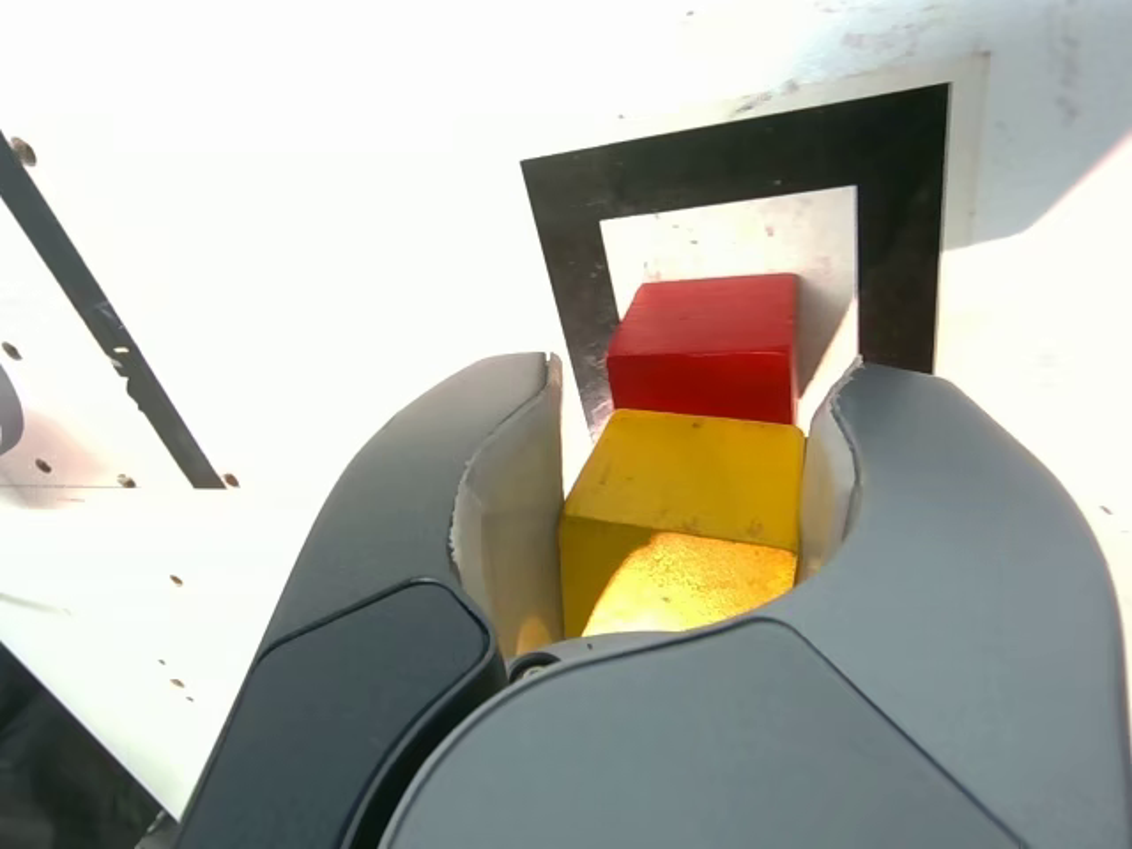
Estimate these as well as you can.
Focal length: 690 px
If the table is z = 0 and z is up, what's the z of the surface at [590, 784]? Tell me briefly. Its height is 5.7 in.
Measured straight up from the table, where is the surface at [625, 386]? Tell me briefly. Its height is 1.7 in.
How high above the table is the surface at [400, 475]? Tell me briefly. Its height is 4.4 in.
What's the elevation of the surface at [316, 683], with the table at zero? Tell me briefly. It's 5.5 in up.
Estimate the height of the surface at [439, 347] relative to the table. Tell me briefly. Its height is 0.0 in.
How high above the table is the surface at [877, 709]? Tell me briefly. It's 5.2 in up.
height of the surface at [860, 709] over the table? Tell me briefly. It's 5.3 in up.
